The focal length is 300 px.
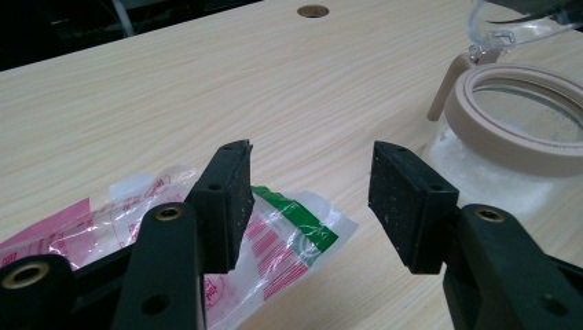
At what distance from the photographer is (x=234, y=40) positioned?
1.315 ft

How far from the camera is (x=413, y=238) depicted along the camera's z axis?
0.082 meters

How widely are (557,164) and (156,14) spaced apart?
210.3cm

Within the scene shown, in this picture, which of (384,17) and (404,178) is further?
(384,17)

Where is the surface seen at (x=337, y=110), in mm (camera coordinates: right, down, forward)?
(48, -54, 301)

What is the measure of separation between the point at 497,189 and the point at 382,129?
13.1 centimetres

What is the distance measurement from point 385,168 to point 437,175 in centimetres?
1.7

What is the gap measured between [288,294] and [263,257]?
0.155 feet

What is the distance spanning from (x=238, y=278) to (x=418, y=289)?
11.4 cm

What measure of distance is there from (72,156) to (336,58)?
11.77 inches

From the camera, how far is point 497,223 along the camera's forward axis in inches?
2.67

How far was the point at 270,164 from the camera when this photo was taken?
255mm

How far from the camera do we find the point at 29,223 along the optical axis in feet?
0.721

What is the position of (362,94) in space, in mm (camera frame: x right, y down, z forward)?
(77, -75, 318)

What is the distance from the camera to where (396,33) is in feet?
1.345

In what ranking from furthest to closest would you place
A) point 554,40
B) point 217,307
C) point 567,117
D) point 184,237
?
1. point 554,40
2. point 567,117
3. point 217,307
4. point 184,237

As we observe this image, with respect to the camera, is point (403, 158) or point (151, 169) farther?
point (151, 169)

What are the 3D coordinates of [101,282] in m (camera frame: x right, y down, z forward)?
(-0.042, 0.027, 0.066)

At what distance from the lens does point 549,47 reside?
0.381 meters

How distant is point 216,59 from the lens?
1.206ft

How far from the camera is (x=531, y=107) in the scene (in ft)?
0.609

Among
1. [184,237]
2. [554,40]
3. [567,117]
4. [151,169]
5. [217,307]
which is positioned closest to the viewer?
[184,237]
